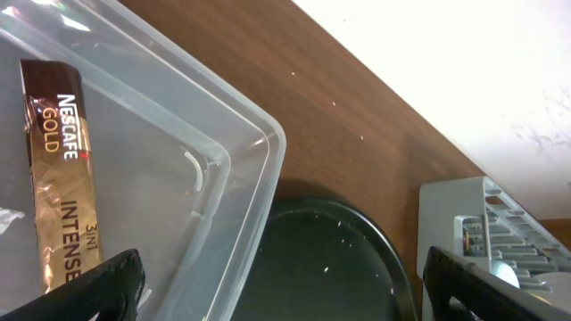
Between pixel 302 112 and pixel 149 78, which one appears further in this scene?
pixel 302 112

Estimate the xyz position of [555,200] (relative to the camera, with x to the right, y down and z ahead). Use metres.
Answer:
(0.717, 0.104, 0.764)

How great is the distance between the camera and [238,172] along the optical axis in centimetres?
26.8

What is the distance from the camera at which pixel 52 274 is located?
18.4 centimetres

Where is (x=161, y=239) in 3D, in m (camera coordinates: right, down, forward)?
(-0.107, 0.067, 0.247)

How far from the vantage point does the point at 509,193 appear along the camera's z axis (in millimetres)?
789

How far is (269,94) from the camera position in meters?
0.368

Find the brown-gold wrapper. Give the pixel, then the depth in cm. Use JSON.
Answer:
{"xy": [58, 178], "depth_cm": 19.6}

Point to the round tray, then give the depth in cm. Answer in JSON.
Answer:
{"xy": [348, 259], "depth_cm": 37.1}

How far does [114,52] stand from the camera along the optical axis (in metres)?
0.209

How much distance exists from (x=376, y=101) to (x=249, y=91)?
0.850 feet

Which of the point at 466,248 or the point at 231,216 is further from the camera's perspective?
the point at 466,248

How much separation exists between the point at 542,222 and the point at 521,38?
2.386ft

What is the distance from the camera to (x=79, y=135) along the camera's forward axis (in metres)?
0.208

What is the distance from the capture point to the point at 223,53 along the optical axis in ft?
1.122

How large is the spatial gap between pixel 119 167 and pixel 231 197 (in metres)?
0.097

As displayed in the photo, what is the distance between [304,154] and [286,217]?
89 millimetres

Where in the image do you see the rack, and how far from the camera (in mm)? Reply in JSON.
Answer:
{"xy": [473, 209], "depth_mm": 437}

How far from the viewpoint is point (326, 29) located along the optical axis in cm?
47.2
